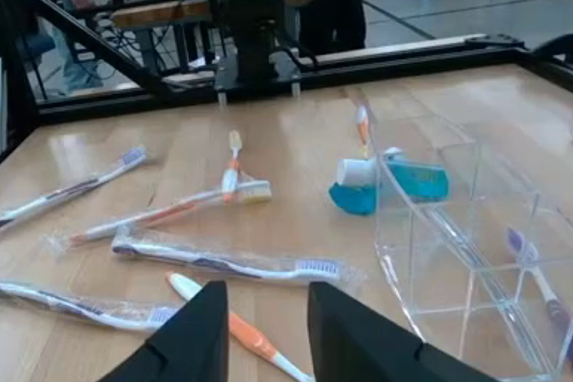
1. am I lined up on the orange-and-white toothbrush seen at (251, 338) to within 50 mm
no
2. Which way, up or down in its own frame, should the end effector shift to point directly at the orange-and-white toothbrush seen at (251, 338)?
down
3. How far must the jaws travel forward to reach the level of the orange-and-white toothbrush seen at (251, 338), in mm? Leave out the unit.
153
